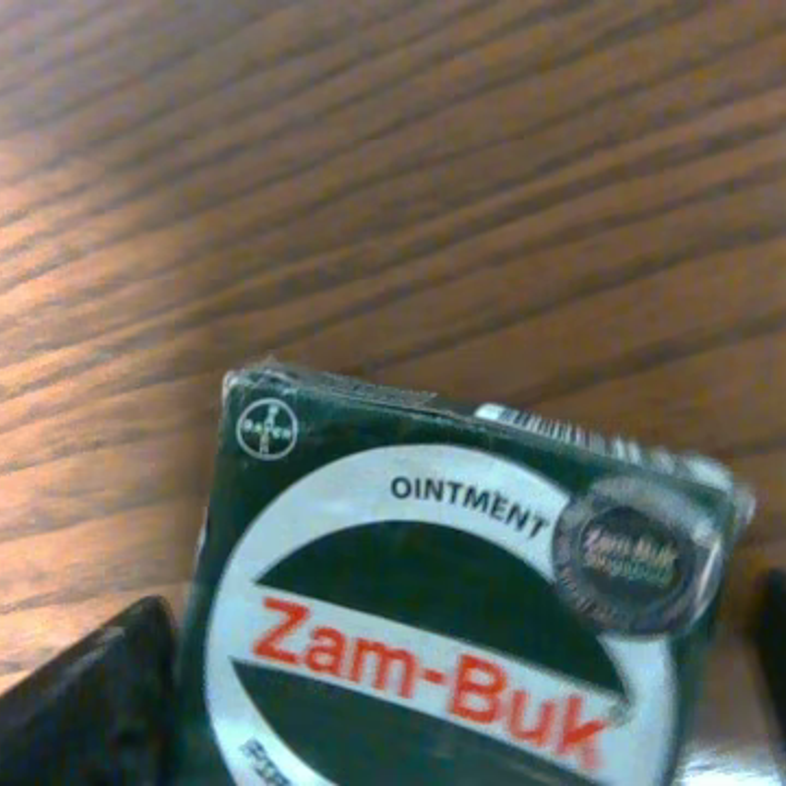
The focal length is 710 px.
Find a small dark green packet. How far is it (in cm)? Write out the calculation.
Location: (461, 555)
Edges: (198, 568), (701, 655)
Apparent span = √((701 − 198)² + (655 − 568)²) = 510 px
True span ≈ 5.9 cm
Depth = focal length × true span / apparent span = 710 × 5.9 / 510 = 8.2 cm
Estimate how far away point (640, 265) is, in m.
0.102
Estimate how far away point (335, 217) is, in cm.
11.1
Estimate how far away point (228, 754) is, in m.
0.084
